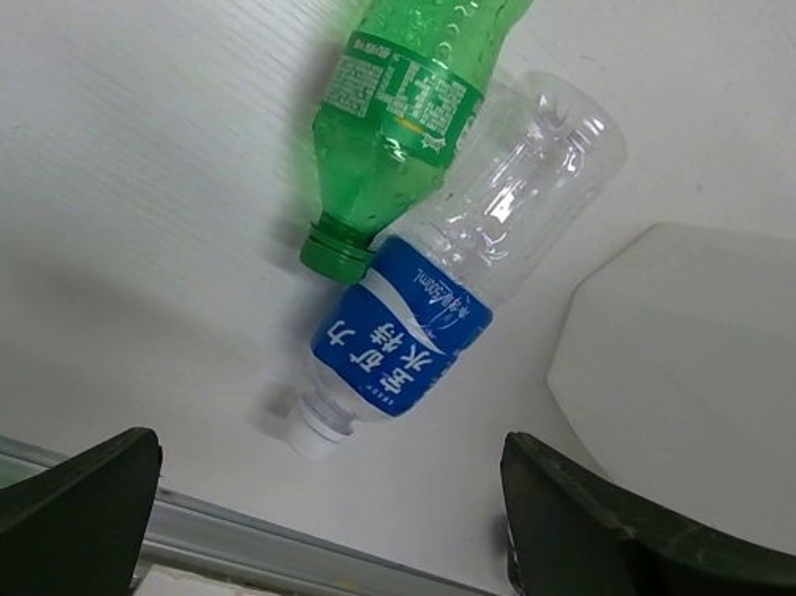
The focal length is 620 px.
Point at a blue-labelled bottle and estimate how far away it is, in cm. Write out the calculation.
Location: (545, 147)
Edge pixels: (293, 447), (587, 94)
Size in the image = sqrt((587 - 293)**2 + (447 - 94)**2) = 459 px
Real size ~ 21.1 cm
Distance = focal length * real size / size in the image = 620 * 21.1 / 459 = 28.5 cm
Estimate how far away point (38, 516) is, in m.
0.095
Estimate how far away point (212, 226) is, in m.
0.293
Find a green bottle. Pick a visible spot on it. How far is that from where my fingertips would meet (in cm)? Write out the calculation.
Where the fingertips would meet: at (326, 444), depth ~ 14.9 cm
Green bottle: at (412, 76), depth ~ 23.3 cm
Ahead = object depth - fingertip depth = 23.3 - 14.9 = 8.4 cm
Right of the fingertips ~ 2.9 cm
Down from the fingertips ~ -12.9 cm
Total distance = sqrt(ahead**2 + right**2 + down**2) = sqrt(8.4**2 + 2.9**2 + (-12.9)**2) = 15.7 cm
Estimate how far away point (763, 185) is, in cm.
37.4
